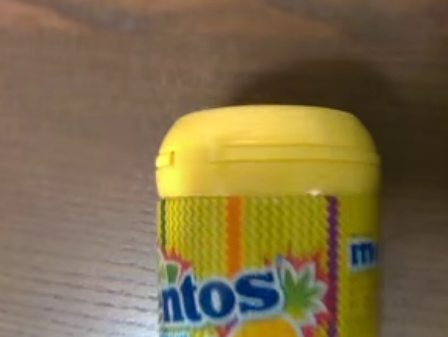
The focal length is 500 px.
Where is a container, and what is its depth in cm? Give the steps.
Location: (266, 169)
Endpoints: (159, 302), (377, 302)
Size in the image = 377 - 159 = 218 px
Real size: about 5.0 cm
Depth = focal length * real size / size in the image = 500 * 5.0 / 218 = 11.5 cm
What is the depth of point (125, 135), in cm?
16.3
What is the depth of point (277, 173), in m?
0.10
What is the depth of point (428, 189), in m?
0.15
